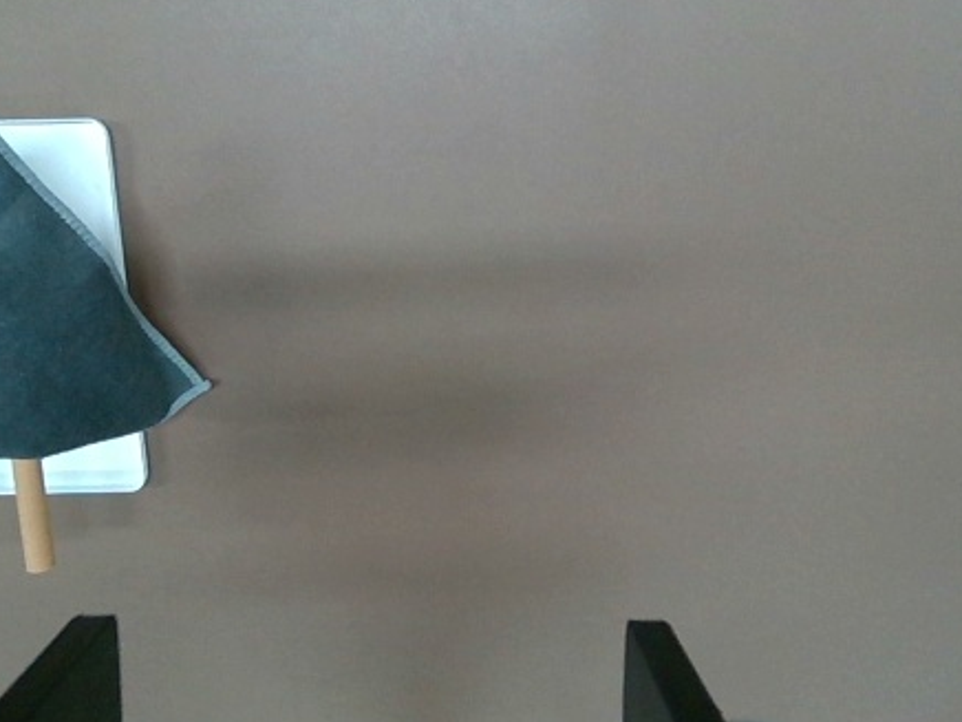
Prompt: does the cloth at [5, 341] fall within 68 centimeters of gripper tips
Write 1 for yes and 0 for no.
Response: 1

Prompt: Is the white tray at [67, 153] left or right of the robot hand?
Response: left

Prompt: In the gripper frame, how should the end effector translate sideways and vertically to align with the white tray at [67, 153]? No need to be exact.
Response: left: 21 centimeters and up: 13 centimeters

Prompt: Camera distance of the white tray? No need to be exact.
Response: approximately 52 centimeters

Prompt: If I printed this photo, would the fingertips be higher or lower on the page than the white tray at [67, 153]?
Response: lower

